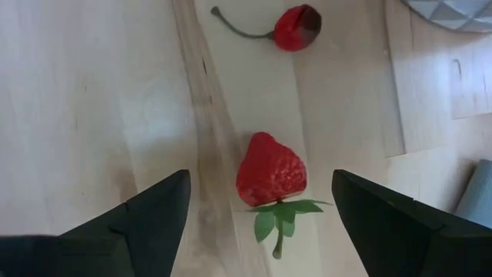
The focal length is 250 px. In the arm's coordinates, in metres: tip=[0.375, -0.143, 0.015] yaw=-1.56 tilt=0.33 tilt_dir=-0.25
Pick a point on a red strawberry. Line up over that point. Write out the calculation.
Red strawberry: at (270, 173)
Going straight down, the gripper lands at: (269, 180)
Gap right in the image ≈ -0.001 m
Gap up in the image ≈ 0.004 m
Image right, in the arm's axes = (cos(yaw), sin(yaw)) = (cos(-1.56), sin(-1.56)) = (0.011, -1.000)
Image up, in the arm's axes = (-sin(yaw), cos(yaw)) = (1.000, 0.011)
Move = gap right · image right + gap up · image up = -0.001 · (0.011, -1.000) + 0.004 · (1.000, 0.011) = (0.004, 0.001) m
Target = tip + move = (0.375, -0.143) + (0.004, 0.001) = (0.379, -0.142) m
Length of the move = √(0.004² + 0.001²) = 0.004 m
Lined up before the move (within 0.02 m)? 0.004 < 0.02, so yes
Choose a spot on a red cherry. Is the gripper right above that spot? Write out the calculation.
Red cherry: at (296, 28)
Going straight down, the gripper lands at: (269, 180)
Gap right in the image ≈ 0.013 m
Gap up in the image ≈ 0.067 m
Image right, in the arm's axes = (cos(yaw), sin(yaw)) = (cos(-1.56), sin(-1.56)) = (0.011, -1.000)
Image up, in the arm's axes = (-sin(yaw), cos(yaw)) = (1.000, 0.011)
Move = gap right · image right + gap up · image up = 0.013 · (0.011, -1.000) + 0.067 · (1.000, 0.011) = (0.067, -0.012) m
Target = tip + move = (0.375, -0.143) + (0.067, -0.012) = (0.442, -0.155) m
Length of the move = √(0.067² + (-0.012)²) = 0.068 m
Lined up (within 0.02 m)? 0.068 ≥ 0.02, so no
